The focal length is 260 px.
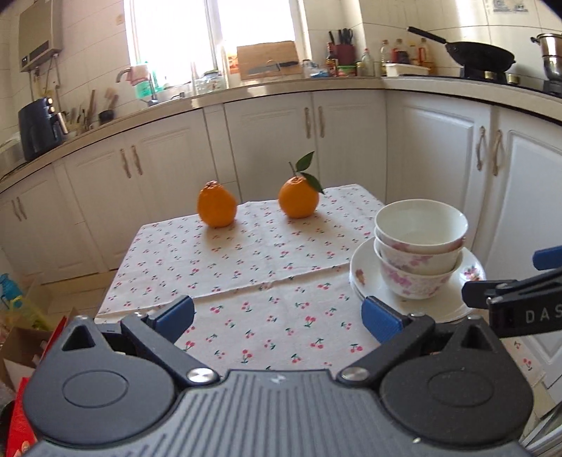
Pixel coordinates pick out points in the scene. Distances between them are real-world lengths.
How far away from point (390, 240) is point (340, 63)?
146.9 cm

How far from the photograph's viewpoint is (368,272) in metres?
0.328

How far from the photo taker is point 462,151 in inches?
27.15

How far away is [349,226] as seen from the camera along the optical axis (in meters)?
0.479

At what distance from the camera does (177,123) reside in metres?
0.967

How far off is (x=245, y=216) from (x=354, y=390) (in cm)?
51.8

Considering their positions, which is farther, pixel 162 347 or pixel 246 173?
pixel 246 173

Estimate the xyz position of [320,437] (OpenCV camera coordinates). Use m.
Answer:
(0.008, 0.037, 0.037)

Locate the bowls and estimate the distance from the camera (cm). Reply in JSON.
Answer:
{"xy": [419, 246], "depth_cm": 21.8}

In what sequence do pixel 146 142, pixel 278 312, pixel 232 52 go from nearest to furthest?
pixel 278 312
pixel 146 142
pixel 232 52

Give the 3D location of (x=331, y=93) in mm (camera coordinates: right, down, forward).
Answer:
(232, -626, 1010)

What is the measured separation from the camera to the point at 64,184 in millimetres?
952

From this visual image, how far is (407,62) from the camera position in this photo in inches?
43.01

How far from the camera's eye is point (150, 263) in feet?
1.462

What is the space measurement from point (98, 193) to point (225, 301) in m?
1.083

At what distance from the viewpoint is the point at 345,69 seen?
4.057ft

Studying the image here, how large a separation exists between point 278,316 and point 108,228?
3.900ft

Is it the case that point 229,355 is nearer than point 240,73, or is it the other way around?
point 229,355
